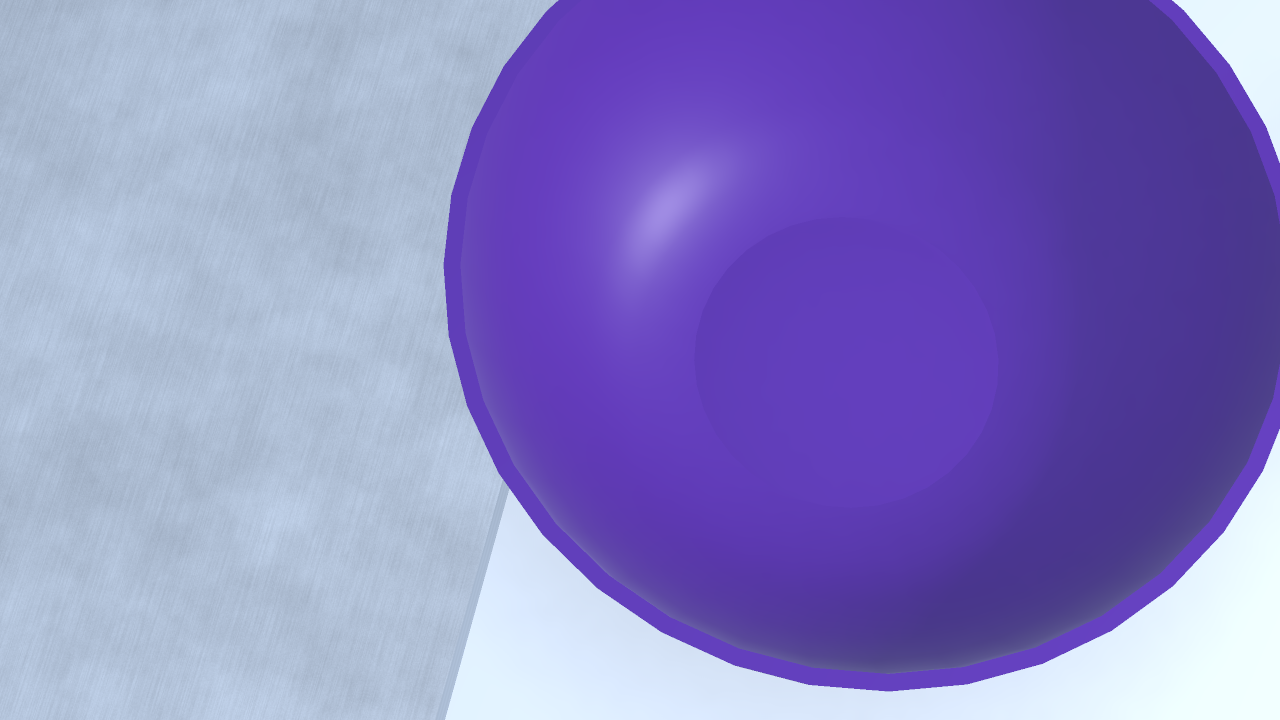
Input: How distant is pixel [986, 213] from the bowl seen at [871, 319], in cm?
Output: 3.2 centimeters
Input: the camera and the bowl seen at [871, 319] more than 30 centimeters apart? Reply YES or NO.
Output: YES
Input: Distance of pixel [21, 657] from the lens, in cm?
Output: 137.5 centimeters
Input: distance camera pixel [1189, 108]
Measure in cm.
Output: 46.5 centimeters
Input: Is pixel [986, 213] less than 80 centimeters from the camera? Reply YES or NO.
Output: YES
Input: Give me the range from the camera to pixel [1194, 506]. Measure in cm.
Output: 44.3 centimeters
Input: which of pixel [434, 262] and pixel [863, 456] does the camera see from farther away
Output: Pixel [434, 262]
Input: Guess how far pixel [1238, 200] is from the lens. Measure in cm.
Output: 45.8 centimeters
